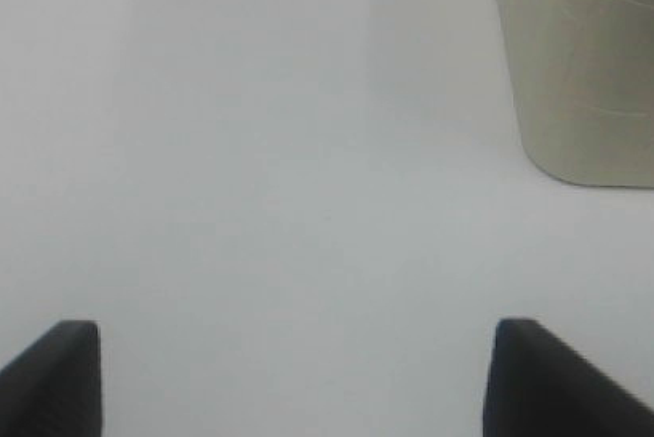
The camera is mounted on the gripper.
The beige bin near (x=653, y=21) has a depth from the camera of 34 cm.
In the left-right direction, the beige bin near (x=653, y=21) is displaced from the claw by 16 cm to the right.
